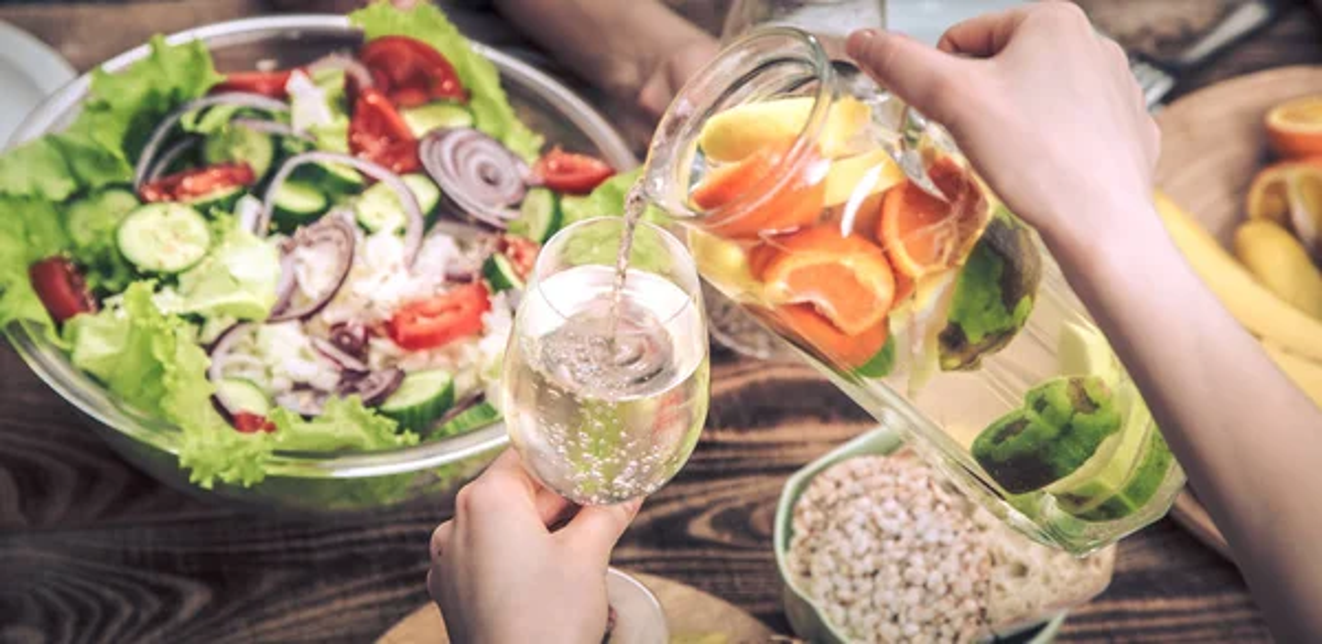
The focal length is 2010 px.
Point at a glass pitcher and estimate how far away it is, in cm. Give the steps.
Location: (908, 287)
Edges: (697, 76), (1151, 521)
Apparent size = √((1151 − 697)² + (521 − 76)²) = 636 px
Physical size ≈ 24.6 cm
Distance from the camera = focal length × physical size / apparent size = 2010 × 24.6 / 636 = 77.7 cm
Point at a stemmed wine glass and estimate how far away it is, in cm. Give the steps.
Location: (607, 365)
Edges: (593, 503), (622, 219)
Apparent size = √((622 − 593)² + (503 − 219)²) = 285 px
Physical size ≈ 10.5 cm
Distance from the camera = focal length × physical size / apparent size = 2010 × 10.5 / 285 = 74.1 cm
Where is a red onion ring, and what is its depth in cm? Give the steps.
Location: (366, 168)
Edges: (276, 173), (421, 215)
Apparent size = √((421 − 276)² + (215 − 173)²) = 151 px
Physical size ≈ 7.2 cm
Distance from the camera = focal length × physical size / apparent size = 2010 × 7.2 / 151 = 95.8 cm
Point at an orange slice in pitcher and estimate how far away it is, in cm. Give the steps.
Location: (831, 276)
Edges: (759, 259), (893, 298)
Apparent size = √((893 − 759)² + (298 − 259)²) = 140 px
Physical size ≈ 5.3 cm
Distance from the camera = focal length × physical size / apparent size = 2010 × 5.3 / 140 = 76.1 cm
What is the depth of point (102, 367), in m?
0.855
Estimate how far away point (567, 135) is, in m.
1.014
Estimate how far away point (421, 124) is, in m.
1.005
